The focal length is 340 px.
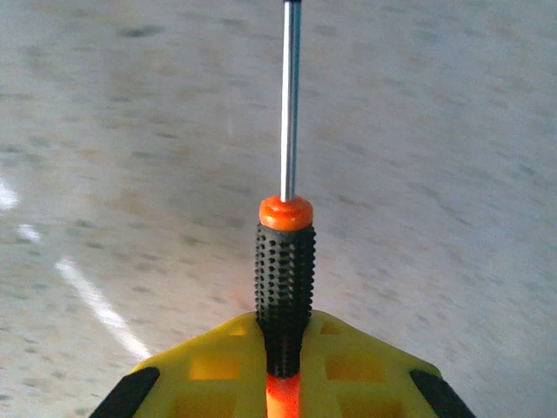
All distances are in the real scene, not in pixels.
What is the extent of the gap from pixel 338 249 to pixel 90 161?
0.271 ft

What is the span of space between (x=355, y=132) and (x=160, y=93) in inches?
2.32

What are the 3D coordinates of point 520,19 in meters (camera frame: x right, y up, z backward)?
(0.079, 0.062, -0.110)

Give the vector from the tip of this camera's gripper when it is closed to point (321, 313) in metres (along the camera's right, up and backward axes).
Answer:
(0.010, 0.007, 0.004)

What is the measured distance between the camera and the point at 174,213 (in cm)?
10.1

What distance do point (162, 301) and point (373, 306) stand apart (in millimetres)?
81

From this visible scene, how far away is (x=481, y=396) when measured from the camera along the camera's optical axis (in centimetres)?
18.0

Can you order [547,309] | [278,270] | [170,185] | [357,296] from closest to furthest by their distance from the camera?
[278,270], [170,185], [357,296], [547,309]

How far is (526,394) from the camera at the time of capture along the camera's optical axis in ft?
0.631

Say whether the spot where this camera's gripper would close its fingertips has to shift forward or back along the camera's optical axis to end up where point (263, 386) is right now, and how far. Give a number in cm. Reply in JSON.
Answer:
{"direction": "back", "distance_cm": 3.3}

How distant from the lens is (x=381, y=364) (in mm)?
65

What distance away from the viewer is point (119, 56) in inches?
3.29

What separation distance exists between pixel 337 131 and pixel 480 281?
0.328 ft

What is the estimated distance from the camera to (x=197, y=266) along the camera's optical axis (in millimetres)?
109

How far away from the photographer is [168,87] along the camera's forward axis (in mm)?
89

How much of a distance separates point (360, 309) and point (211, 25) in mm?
111

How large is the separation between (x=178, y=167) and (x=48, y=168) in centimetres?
3.3

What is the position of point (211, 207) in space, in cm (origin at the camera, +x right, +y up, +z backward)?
(-2.1, 0.0, -10.3)

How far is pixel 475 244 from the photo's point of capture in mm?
139

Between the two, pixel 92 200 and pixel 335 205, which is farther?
pixel 335 205

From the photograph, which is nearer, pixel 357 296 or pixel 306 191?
pixel 306 191

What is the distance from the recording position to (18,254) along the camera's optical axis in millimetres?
93

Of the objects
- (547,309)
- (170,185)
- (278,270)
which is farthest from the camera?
(547,309)

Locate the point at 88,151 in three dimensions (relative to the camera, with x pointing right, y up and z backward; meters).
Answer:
(-0.050, 0.015, -0.089)

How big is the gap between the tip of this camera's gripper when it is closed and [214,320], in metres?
0.034

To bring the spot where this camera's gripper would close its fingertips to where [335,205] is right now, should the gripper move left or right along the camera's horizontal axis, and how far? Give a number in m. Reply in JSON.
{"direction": "right", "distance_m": 0.018}

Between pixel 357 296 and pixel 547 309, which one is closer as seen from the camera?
pixel 357 296
